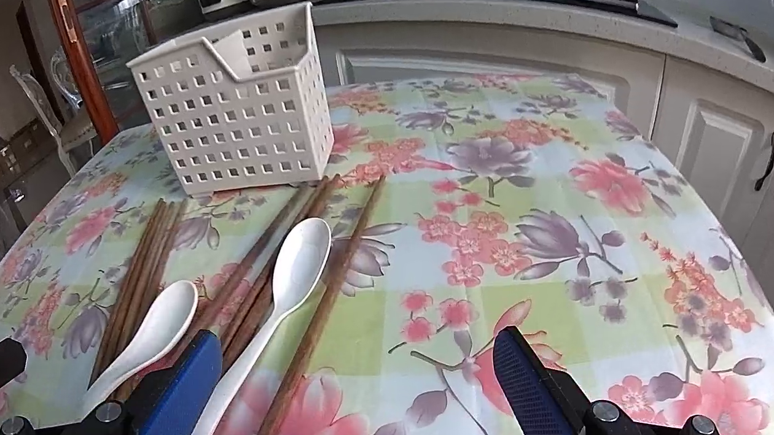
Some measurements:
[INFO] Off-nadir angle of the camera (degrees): 51
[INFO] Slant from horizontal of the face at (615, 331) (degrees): 0
